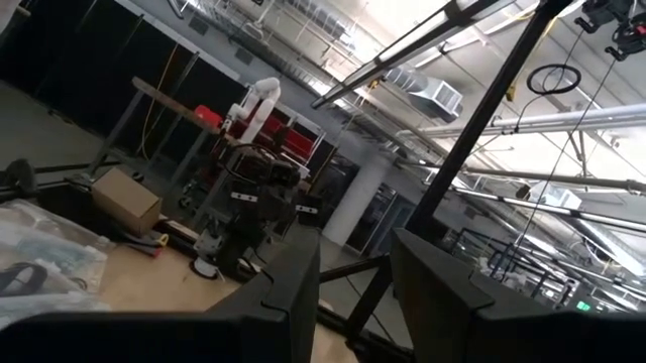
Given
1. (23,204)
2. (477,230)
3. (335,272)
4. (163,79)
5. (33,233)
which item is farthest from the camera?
(477,230)

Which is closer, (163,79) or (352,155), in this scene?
(163,79)

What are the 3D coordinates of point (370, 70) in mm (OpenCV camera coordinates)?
(516, -1290, 3678)

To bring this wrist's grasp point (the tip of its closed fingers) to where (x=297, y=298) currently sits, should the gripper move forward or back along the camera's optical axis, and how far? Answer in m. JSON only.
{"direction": "back", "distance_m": 0.045}

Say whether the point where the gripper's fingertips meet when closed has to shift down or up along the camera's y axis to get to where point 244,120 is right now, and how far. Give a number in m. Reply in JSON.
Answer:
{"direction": "up", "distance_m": 0.589}

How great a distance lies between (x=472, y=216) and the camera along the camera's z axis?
5.049 metres

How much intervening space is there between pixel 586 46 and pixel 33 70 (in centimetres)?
566.0

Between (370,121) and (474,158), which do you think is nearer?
(474,158)

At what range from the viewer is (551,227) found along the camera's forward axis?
15.219ft

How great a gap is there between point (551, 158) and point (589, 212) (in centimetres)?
78.4

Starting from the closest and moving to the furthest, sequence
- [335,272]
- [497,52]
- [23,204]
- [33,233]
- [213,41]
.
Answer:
1. [33,233]
2. [23,204]
3. [335,272]
4. [497,52]
5. [213,41]

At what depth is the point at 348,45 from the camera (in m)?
3.857

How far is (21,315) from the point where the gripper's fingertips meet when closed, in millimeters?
411

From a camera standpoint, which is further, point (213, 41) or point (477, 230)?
point (477, 230)

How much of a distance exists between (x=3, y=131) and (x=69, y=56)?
5.696 feet

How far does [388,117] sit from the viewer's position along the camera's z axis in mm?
5256

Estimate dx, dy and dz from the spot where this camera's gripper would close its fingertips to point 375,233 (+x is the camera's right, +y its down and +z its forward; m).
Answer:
(0.777, 0.743, 4.961)

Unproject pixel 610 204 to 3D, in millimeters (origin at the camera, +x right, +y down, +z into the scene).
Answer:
(3280, 229, 3715)

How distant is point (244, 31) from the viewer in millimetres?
4615

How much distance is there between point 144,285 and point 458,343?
57.0cm

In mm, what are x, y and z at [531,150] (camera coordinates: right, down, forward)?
(2490, -406, 3910)

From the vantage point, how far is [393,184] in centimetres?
528.7

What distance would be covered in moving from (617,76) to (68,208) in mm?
3389

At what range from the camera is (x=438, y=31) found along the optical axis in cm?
219.9

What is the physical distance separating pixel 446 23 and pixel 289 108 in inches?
126.48

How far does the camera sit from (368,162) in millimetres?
5291

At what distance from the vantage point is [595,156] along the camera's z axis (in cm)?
324.3
